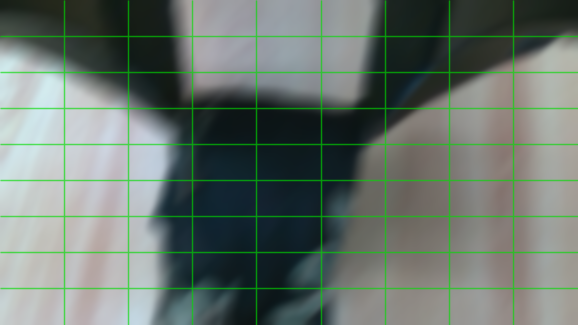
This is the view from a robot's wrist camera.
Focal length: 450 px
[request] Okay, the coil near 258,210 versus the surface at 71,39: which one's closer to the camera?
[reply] The surface at 71,39.
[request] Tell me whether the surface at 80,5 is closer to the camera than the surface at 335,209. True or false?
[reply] True.
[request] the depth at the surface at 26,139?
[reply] 6.6 inches.
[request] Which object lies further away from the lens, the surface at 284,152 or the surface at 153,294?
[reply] The surface at 153,294.
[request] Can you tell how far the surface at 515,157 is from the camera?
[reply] 6.4 inches.
